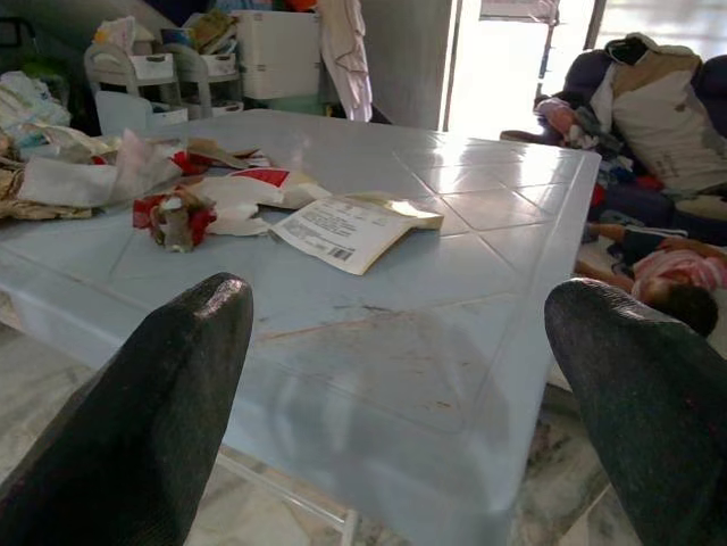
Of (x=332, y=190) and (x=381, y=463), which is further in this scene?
(x=332, y=190)

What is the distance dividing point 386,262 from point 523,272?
11.4cm

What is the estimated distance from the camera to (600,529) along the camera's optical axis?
0.955m

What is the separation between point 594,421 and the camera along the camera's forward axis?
84 mm

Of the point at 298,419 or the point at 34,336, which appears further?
the point at 34,336

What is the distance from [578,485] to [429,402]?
101.1 cm

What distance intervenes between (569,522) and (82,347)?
40.32 inches

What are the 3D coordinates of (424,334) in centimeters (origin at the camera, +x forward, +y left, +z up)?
(29.9, -4.0, -4.5)

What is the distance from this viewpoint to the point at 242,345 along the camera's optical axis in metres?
0.096

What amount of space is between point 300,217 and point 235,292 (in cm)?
34.3

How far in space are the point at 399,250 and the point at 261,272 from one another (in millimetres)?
122

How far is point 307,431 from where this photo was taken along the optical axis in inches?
9.14

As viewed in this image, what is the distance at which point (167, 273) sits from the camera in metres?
0.363

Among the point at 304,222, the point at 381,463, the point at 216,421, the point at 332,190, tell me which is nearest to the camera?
the point at 216,421

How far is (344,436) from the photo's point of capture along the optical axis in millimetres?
229

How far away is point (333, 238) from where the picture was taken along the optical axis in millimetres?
405

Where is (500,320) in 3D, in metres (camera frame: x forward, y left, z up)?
(0.316, -0.094, -0.037)

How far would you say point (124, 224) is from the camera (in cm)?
44.3

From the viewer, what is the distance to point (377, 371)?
0.268m

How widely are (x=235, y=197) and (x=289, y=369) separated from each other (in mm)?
246

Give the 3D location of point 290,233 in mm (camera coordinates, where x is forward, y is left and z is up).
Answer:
(414, 65, 29)

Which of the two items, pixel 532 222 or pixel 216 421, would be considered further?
pixel 532 222

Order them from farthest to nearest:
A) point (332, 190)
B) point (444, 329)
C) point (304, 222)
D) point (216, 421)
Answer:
point (332, 190) > point (304, 222) > point (444, 329) > point (216, 421)
